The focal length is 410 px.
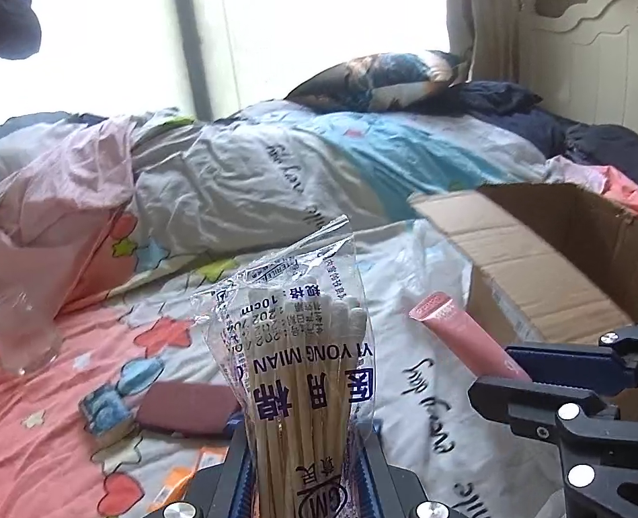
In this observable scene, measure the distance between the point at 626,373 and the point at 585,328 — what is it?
11.7cm

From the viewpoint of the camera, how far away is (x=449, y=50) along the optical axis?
142.4cm

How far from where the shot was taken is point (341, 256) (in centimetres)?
13.7

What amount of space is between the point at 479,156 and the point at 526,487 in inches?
24.41

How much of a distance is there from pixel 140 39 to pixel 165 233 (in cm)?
98.1

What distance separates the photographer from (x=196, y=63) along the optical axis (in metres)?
1.285

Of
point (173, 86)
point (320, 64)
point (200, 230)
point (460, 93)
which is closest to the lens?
point (200, 230)

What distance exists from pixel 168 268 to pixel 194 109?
971mm

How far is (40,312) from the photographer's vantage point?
459 millimetres

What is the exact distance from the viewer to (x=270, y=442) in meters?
0.093

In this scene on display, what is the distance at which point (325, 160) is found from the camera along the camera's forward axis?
700mm

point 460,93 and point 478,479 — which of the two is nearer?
point 478,479

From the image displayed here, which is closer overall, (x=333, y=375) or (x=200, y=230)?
(x=333, y=375)

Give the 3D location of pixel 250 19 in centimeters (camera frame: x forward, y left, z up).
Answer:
(127.0, 22.6, 85.4)

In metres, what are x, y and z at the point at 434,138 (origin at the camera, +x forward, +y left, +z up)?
(0.770, -0.225, 0.242)

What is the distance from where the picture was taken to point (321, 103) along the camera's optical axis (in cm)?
95.5

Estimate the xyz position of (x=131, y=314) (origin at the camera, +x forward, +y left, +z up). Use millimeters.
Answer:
(529, 260, -70)

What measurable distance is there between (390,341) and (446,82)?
64.5cm

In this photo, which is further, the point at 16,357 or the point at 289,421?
the point at 16,357

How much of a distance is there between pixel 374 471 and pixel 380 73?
3.060ft

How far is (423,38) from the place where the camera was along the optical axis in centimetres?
146.4

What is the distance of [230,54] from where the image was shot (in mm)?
1310

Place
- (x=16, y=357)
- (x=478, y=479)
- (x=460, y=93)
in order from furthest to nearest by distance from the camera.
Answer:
(x=460, y=93)
(x=16, y=357)
(x=478, y=479)
